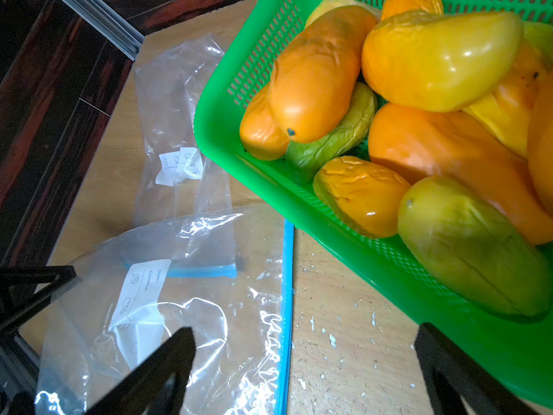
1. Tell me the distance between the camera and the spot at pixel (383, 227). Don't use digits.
seventeen centimetres
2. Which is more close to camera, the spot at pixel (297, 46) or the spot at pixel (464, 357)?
the spot at pixel (464, 357)
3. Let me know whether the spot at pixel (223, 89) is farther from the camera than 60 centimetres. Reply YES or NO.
NO
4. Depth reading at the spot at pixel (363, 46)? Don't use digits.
nineteen centimetres
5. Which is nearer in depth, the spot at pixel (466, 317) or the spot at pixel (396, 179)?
the spot at pixel (466, 317)
